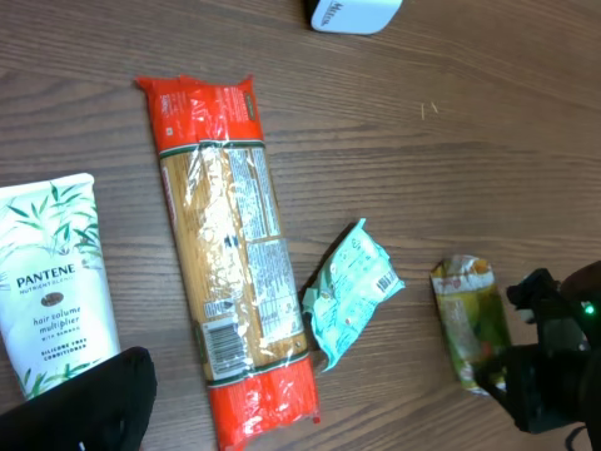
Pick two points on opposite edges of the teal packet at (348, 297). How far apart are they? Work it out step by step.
Physical size ≈ 6.4 cm
Opposite edges: (319, 271), (369, 316)
Apparent size = √((369 - 319)² + (316 - 271)²) = 67 px
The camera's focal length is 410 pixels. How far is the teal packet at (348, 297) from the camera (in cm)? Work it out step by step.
Distance from the camera = focal length · physical size / apparent size = 410 · 6.4 / 67 = 39.2 cm
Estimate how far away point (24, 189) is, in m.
0.28
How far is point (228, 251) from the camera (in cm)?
31.6
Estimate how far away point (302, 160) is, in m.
0.39
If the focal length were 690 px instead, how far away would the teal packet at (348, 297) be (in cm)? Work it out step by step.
Distance from the camera = focal length · physical size / apparent size = 690 · 6.4 / 67 = 65.9 cm
